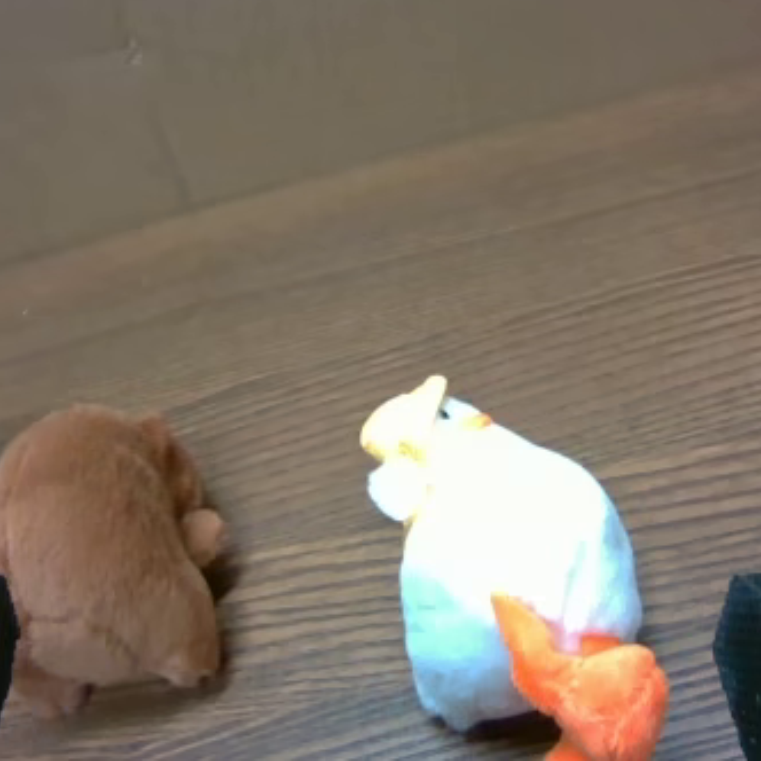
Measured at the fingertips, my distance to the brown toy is 0.177m.
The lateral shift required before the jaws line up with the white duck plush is 0.042m right.
